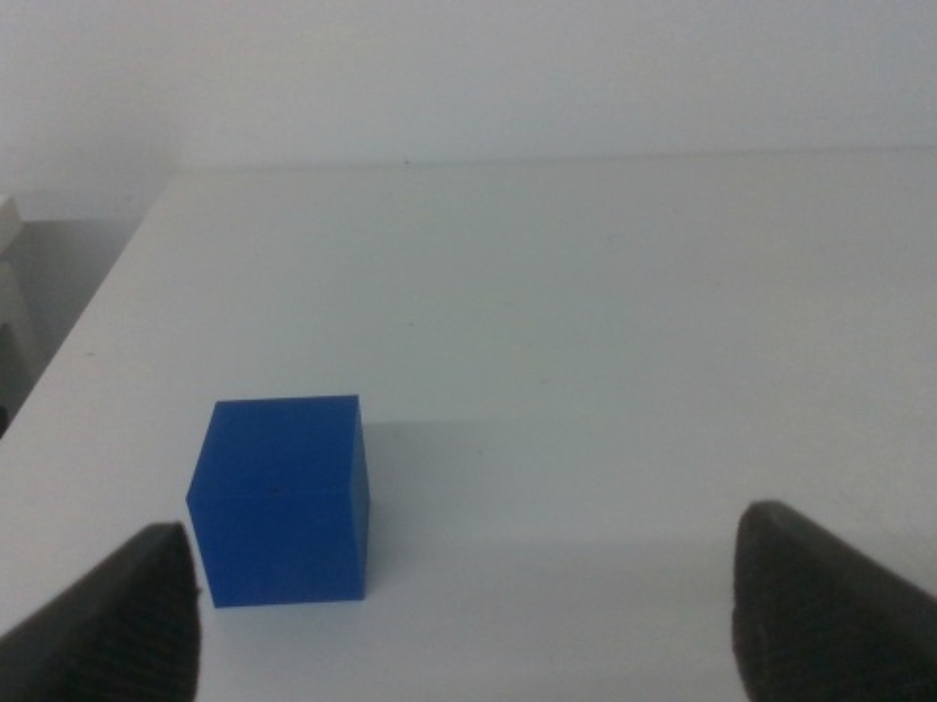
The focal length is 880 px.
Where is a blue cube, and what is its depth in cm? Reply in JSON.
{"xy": [278, 500], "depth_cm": 26.8}
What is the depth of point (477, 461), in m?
0.354
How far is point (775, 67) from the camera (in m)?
0.582
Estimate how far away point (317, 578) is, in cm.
28.9
